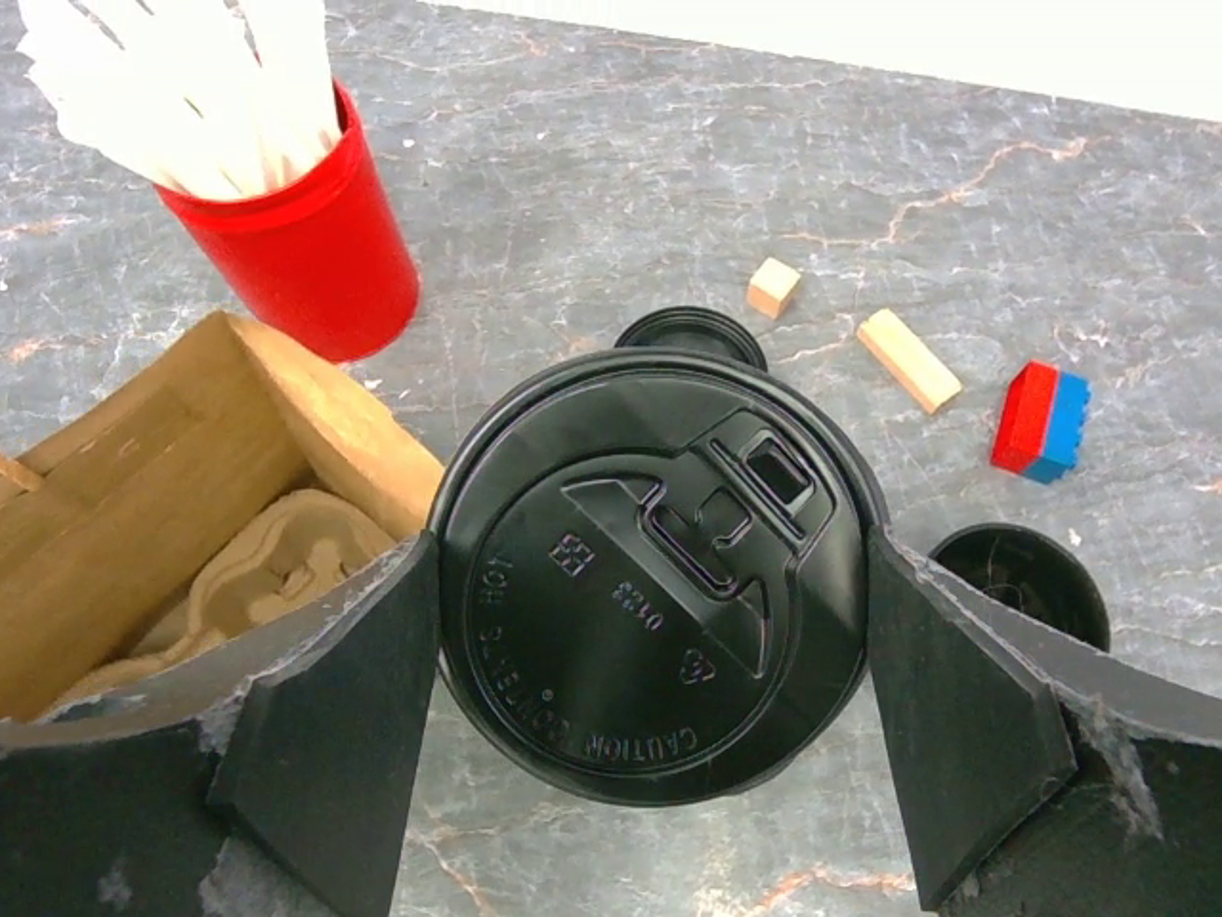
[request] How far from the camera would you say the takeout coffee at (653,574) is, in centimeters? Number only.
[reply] 14.8
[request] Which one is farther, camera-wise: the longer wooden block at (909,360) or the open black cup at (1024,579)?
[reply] longer wooden block
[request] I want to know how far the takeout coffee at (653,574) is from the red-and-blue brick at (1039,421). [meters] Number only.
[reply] 0.424
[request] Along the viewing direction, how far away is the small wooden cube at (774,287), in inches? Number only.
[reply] 21.3
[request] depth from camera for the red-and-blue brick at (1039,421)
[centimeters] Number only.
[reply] 50.1
